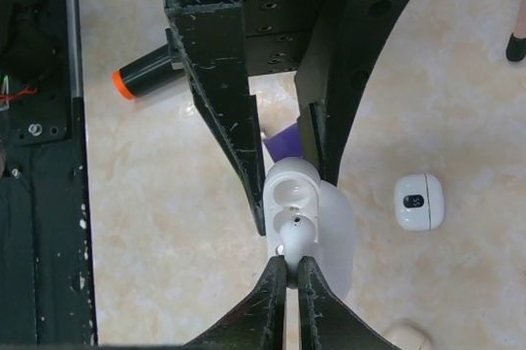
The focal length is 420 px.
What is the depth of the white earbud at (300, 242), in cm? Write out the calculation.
Physical span: about 1.1 cm
Opposite edges: (282, 245), (315, 240)
Span in pixels = sqrt((315 - 282)^2 + (245 - 240)^2) = 33 px
Depth = focal length * physical span / span in pixels = 420 * 1.1 / 33 = 14.0 cm
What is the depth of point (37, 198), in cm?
46.4
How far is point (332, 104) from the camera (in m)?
0.163
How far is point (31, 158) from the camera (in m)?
0.470
